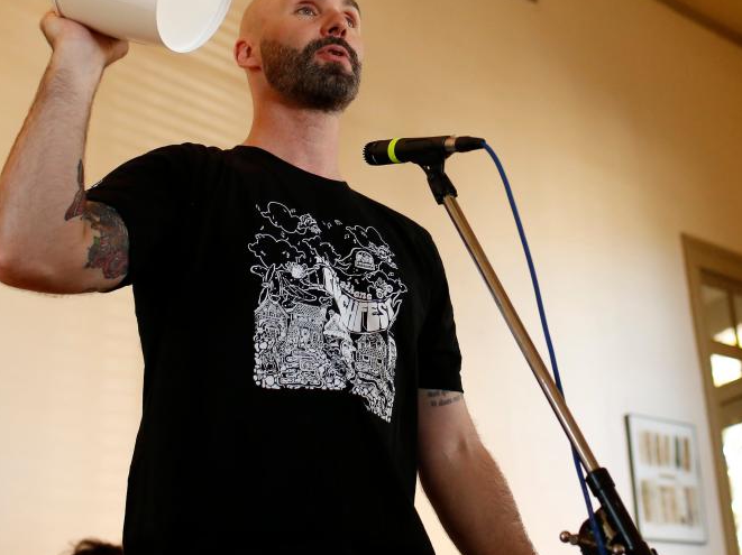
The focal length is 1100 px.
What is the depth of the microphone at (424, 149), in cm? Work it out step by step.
Edge pixels: (362, 153), (487, 146)
Physical span across the view ≈ 16.6 cm
Span in pixels = √((487 - 362)² + (153 - 146)²) = 125 px
Distance = focal length · physical span / span in pixels = 1100 · 16.6 / 125 = 146.1 cm
